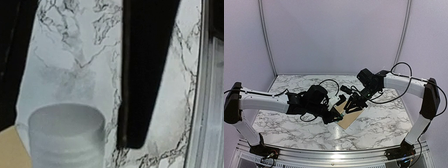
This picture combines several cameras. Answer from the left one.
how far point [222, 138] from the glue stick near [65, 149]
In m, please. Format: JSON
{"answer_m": 0.281}
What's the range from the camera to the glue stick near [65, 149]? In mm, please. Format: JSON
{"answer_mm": 64}
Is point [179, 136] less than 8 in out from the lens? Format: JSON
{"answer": false}
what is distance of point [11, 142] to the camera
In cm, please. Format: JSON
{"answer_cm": 22.9}
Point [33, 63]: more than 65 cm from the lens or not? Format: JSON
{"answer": false}
